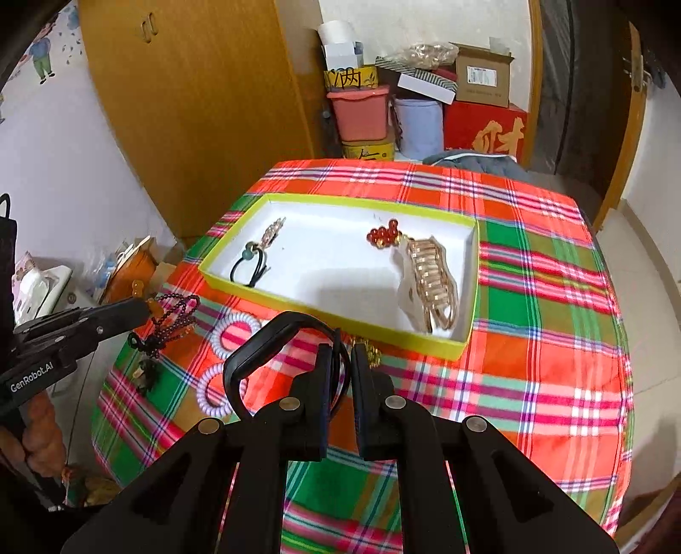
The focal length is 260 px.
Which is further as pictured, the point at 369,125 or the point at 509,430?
the point at 369,125

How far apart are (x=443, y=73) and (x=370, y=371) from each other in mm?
1069

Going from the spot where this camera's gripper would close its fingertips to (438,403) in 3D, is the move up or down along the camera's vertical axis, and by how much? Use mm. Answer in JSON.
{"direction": "down", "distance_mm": 53}

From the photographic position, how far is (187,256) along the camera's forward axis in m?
0.339

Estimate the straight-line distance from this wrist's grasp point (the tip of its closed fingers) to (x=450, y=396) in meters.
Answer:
0.108

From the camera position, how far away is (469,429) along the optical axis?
0.062m

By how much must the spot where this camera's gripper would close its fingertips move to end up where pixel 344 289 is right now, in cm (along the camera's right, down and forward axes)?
(0.4, -3.3, 12.6)

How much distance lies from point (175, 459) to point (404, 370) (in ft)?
0.585

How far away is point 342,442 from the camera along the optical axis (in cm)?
17.0

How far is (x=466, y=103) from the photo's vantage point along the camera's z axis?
756 mm

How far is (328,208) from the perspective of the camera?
0.320 meters

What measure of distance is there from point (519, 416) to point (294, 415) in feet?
0.614

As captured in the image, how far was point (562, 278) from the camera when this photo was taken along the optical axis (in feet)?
0.710

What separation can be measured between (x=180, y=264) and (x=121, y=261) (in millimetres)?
678

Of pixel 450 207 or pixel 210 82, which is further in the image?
pixel 210 82

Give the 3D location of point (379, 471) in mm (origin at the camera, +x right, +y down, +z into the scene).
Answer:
(29, 132, 152)

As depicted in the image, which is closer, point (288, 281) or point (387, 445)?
point (387, 445)

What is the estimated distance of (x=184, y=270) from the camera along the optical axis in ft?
1.047

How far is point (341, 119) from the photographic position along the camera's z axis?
819 mm

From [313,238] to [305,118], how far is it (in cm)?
55.0

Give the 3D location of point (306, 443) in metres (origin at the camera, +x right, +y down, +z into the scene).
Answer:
(-0.009, 0.045, 0.065)

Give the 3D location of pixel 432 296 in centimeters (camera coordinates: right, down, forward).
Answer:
(6.9, 0.8, 18.4)

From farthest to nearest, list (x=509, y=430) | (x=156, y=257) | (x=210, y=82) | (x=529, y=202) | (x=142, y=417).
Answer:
(x=156, y=257), (x=210, y=82), (x=529, y=202), (x=142, y=417), (x=509, y=430)

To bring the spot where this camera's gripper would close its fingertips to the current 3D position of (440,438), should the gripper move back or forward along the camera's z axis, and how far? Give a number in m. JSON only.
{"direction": "back", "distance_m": 0.063}

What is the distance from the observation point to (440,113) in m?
0.789

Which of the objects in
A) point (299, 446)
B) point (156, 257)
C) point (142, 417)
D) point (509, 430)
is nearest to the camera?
point (299, 446)

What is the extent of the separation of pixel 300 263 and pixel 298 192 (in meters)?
0.161
